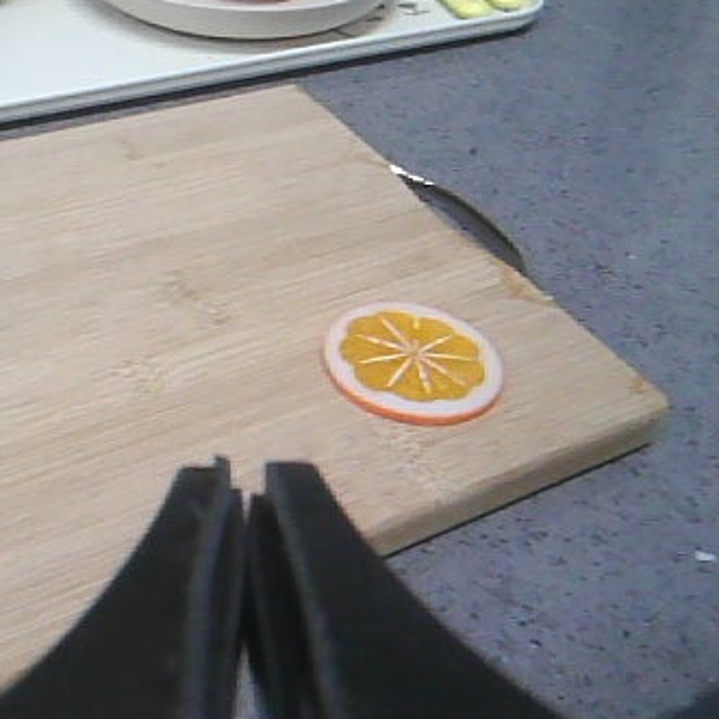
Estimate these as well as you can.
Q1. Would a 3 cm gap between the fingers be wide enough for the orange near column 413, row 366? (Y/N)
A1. N

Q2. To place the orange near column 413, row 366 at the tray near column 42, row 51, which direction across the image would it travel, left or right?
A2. left

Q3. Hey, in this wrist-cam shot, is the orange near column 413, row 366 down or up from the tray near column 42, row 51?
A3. down

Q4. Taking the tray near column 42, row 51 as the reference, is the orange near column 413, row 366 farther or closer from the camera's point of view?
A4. closer

